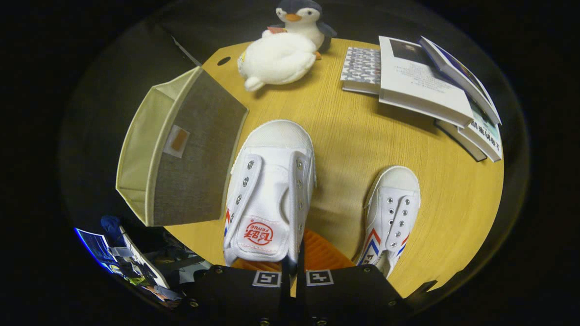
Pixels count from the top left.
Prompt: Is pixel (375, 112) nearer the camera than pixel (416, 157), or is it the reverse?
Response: pixel (416, 157)

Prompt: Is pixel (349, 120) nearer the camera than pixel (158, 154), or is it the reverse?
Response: pixel (158, 154)

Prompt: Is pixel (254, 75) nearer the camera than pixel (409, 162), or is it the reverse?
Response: pixel (409, 162)

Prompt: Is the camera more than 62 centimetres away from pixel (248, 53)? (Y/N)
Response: N

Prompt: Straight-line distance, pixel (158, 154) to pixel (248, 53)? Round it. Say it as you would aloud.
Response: twenty-eight centimetres

